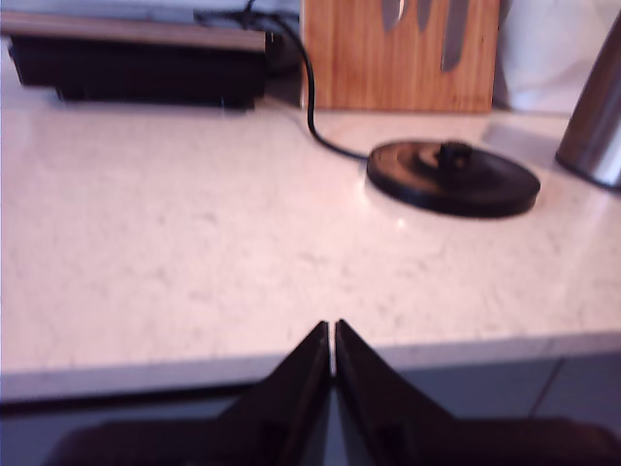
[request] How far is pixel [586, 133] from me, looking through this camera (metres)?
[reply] Somewhere near 0.444 m.
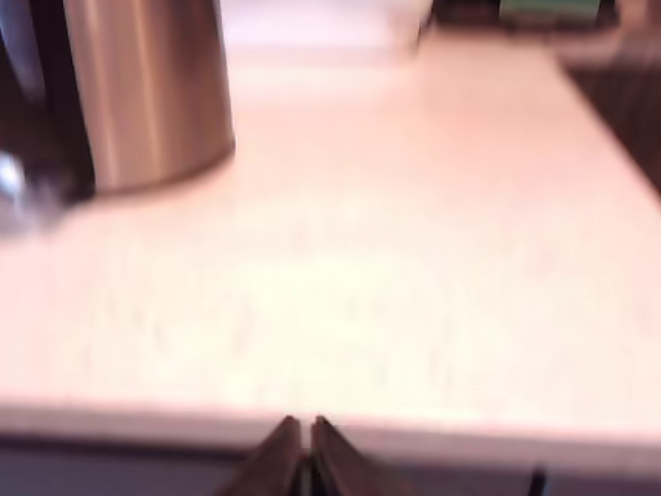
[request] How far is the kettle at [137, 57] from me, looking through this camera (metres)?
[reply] Somewhere near 0.344 m.
